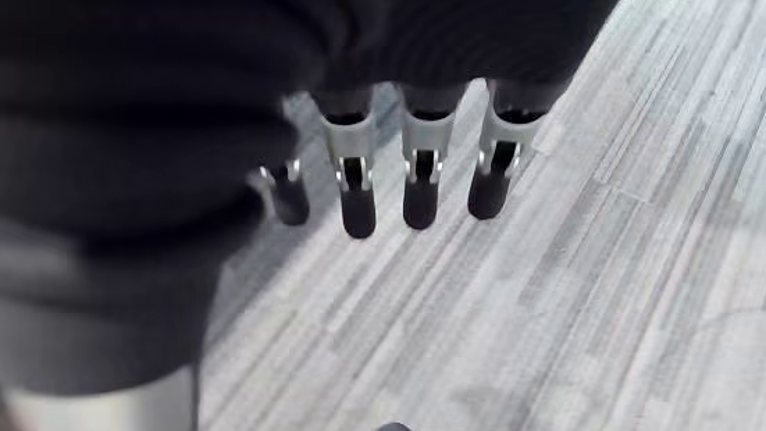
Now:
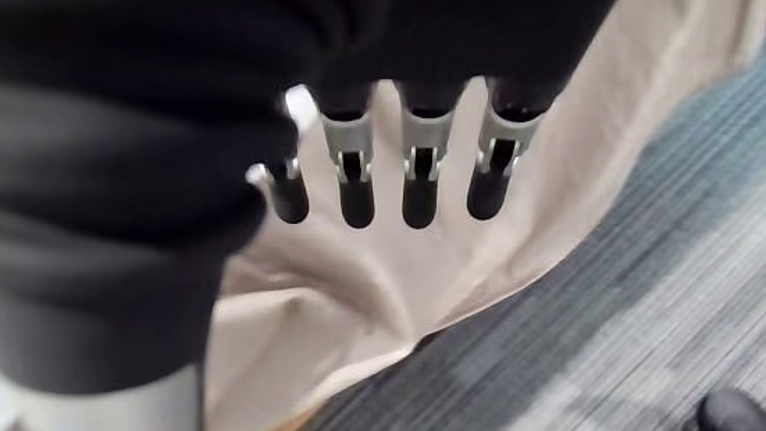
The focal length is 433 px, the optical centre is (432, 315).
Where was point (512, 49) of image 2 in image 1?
on the gripper
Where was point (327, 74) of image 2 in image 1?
on the gripper
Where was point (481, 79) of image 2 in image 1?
on the gripper
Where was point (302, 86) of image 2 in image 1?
on the gripper
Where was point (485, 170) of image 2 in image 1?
on the gripper
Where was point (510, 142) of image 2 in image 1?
on the gripper
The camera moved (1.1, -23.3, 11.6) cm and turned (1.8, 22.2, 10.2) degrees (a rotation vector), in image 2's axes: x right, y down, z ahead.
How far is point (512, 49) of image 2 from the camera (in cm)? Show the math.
Match in image 1: it moves with the camera, so can't triangulate
Estimated depth ≈ 6.2 cm
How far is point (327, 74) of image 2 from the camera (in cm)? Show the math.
Match in image 1: it moves with the camera, so can't triangulate
Estimated depth ≈ 8.6 cm
